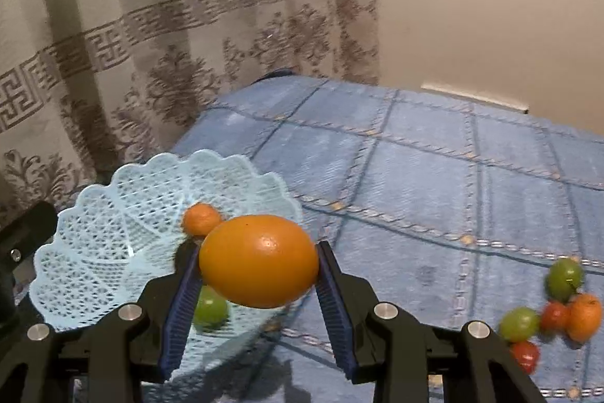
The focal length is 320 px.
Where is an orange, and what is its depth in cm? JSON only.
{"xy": [259, 261], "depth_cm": 10.0}
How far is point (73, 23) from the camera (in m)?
0.282
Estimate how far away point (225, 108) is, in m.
0.460
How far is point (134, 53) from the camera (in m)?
0.419
